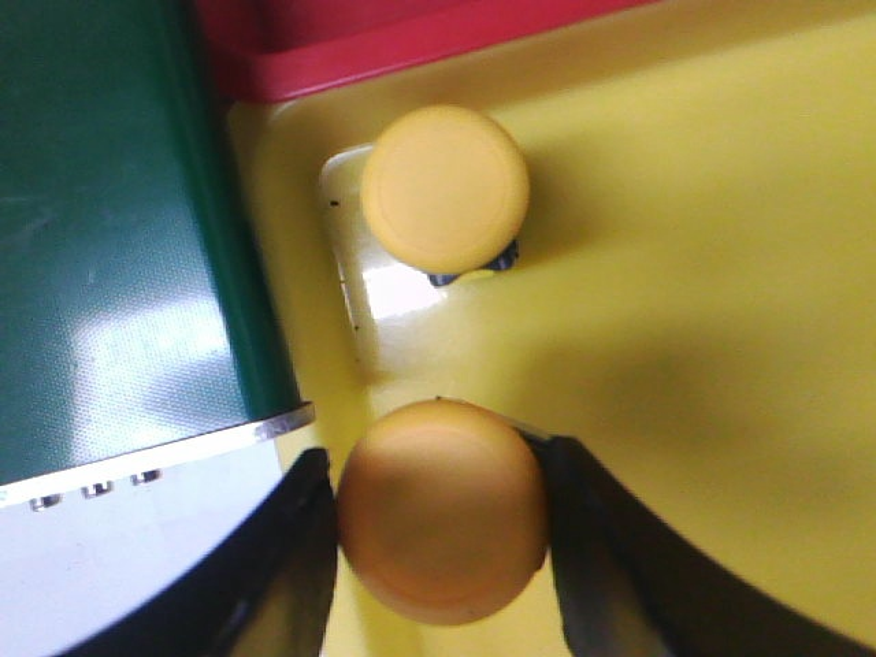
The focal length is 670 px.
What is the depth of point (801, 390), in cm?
21.8
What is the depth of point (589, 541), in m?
0.088
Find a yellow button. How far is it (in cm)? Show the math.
Position in the image: (445, 181)
Endpoints: (408, 264), (482, 116)
Span in the image = √((482 − 408)² + (264 − 116)²) = 165 px
Actual span ≈ 3.7 cm
Distance = focal length × actual span ÷ span in the image = 670 × 3.7 ÷ 165 = 15.0 cm
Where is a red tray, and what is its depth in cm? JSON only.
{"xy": [338, 47], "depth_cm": 19.8}
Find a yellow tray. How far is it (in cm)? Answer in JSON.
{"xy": [679, 322], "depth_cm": 22.1}
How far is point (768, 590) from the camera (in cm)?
22.2
